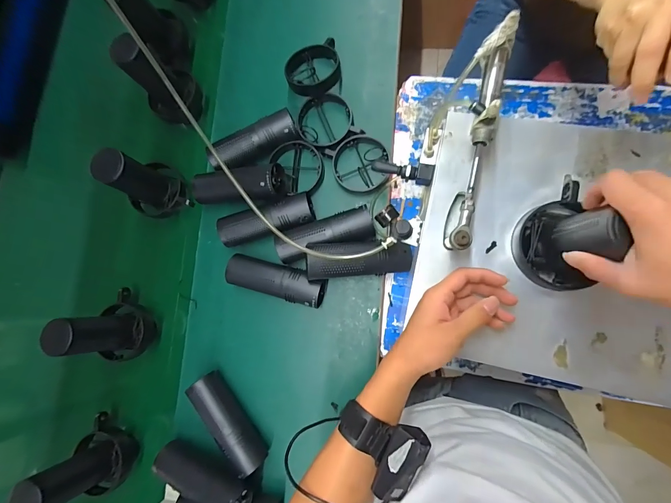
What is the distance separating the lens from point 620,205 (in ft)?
0.809

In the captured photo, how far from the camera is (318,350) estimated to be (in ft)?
1.819

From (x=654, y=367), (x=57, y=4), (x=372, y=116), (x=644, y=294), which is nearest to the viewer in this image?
(x=644, y=294)

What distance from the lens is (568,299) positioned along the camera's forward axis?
1.179ft

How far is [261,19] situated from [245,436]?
0.759 m

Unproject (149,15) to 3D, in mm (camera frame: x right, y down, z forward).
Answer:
(-323, -411, 557)

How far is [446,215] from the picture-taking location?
15.86 inches

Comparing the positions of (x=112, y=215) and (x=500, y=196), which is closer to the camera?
(x=500, y=196)

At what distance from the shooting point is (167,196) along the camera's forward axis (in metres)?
0.577

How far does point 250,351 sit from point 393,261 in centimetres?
31.1

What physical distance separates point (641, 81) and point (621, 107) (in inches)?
11.68

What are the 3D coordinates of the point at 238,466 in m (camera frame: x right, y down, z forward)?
(-0.147, 0.327, 0.488)

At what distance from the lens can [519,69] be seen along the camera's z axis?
0.757 meters

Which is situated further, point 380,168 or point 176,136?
point 176,136

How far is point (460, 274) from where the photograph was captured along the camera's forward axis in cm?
33.8

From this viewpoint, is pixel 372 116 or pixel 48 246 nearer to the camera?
pixel 372 116

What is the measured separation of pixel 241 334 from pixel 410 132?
48.2 centimetres

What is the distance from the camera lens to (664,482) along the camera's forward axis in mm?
1006

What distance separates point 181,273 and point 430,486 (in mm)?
519

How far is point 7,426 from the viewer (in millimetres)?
731

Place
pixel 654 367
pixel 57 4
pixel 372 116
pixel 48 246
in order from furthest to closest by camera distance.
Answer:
pixel 57 4 → pixel 48 246 → pixel 372 116 → pixel 654 367

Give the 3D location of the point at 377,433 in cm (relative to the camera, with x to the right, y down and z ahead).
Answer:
(4.2, 18.5, 32.5)

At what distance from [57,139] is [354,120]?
30.65 inches
